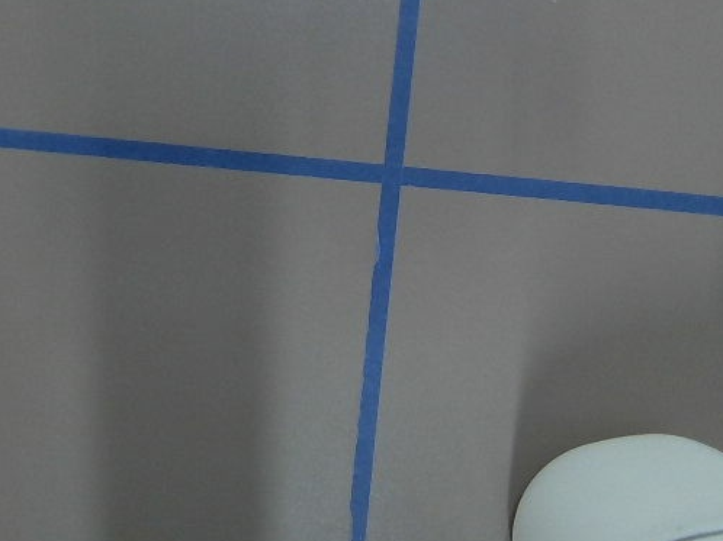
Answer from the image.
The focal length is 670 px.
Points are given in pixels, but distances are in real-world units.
Can you measure pixel column 444, row 432 to pixel column 381, row 495? Answer in a sentence.
=> distance from pixel column 444, row 432 to pixel column 381, row 495 is roughly 4.8 cm
distance from camera to pixel column 55, row 527? Answer in a sentence.
=> From the viewpoint of this photo, pixel column 55, row 527 is 36.4 cm away.
What depth would a depth sensor at the camera report for pixel column 257, row 90? Answer in a sentence.
=> Pixel column 257, row 90 has a depth from the camera of 34.7 cm.
From the camera, how far is pixel column 111, row 385? Answer in a sentence.
=> Pixel column 111, row 385 appears at a camera distance of 35.8 cm.
